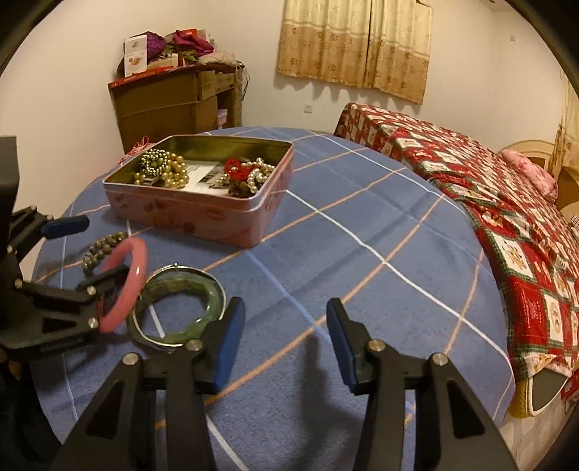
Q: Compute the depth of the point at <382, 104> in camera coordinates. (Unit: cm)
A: Its depth is about 179.8 centimetres.
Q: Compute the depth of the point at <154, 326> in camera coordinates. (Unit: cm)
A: Its depth is about 13.2 centimetres.
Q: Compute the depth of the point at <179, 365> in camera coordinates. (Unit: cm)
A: Its depth is about 6.3 centimetres.
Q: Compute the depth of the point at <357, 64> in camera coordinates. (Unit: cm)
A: Its depth is about 148.0 centimetres.
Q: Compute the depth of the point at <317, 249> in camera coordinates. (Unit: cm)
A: Its depth is about 19.5 centimetres.
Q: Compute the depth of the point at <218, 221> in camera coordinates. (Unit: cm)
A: Its depth is about 17.8 centimetres.
